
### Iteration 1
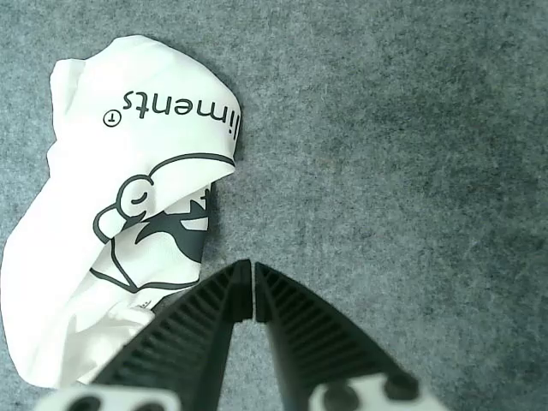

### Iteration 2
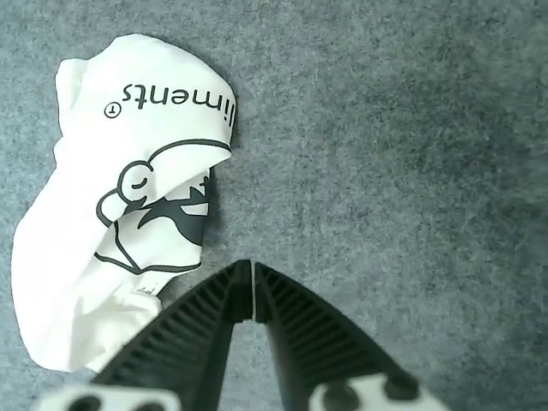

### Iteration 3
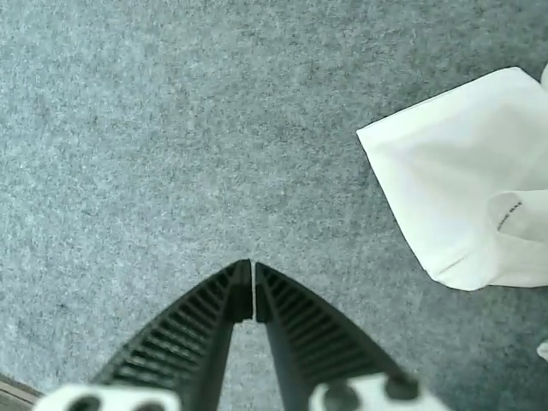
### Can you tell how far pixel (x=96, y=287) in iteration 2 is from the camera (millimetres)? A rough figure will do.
232

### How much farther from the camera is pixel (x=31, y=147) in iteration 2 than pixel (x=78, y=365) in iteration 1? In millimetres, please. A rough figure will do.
72

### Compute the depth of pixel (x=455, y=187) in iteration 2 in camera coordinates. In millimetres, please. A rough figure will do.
256

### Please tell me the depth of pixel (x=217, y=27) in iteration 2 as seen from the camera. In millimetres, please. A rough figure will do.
281

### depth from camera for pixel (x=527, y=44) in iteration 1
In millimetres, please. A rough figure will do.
243

